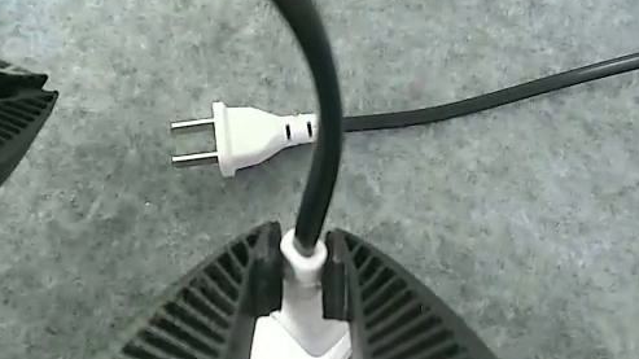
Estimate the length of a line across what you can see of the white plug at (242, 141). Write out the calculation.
Real size ~ 2.3 cm
Opposite edges: (239, 169), (246, 108)
Apparent size = sqrt((246 - 239)**2 + (169 - 108)**2) = 61 px
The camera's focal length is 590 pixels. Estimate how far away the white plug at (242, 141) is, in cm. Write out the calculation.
Depth = focal length * real size / apparent size = 590 * 2.3 / 61 = 22.2 cm
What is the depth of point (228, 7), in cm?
25.6
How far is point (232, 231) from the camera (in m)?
0.207
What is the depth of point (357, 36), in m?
0.246
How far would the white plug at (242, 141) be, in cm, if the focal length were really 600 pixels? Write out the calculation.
Depth = focal length * real size / apparent size = 600 * 2.3 / 61 = 22.6 cm
